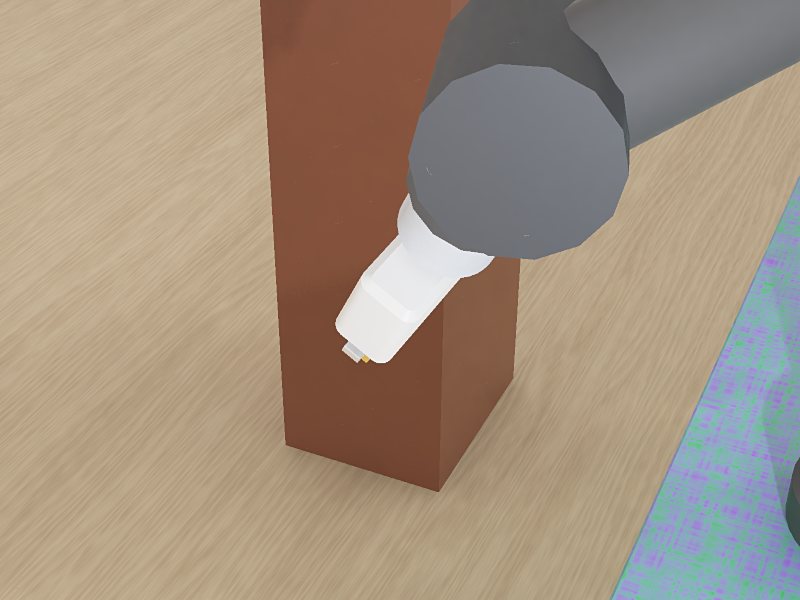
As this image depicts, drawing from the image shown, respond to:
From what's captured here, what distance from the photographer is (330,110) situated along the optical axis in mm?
1700

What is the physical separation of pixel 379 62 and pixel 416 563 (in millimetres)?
690

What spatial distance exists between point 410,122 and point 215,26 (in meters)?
1.943

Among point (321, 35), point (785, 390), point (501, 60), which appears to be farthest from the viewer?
point (321, 35)

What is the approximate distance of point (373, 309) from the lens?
69.2 centimetres

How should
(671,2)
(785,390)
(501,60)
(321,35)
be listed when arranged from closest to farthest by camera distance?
1. (501,60)
2. (671,2)
3. (785,390)
4. (321,35)

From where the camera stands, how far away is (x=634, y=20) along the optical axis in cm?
58.0

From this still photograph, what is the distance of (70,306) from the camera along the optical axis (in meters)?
2.379

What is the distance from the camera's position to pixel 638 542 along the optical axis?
84.9 cm

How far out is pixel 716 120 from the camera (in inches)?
118.69

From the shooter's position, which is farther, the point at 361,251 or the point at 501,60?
the point at 361,251

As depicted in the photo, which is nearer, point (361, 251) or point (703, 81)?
point (703, 81)

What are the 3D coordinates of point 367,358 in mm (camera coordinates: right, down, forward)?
(-20, 36, 823)

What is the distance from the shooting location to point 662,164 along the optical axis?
2837 millimetres

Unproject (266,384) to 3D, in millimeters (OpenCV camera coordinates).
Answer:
(-218, 138, 2188)

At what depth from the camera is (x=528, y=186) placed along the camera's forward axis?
0.571 metres

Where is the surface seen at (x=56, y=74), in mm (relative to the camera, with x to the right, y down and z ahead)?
(-826, -542, 3216)

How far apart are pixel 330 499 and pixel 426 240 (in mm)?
1328

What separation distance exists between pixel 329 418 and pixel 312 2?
2.113 ft

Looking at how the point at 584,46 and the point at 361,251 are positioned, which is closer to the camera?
the point at 584,46

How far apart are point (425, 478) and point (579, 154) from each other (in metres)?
1.439

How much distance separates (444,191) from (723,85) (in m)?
0.136

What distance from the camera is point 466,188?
1.890 feet
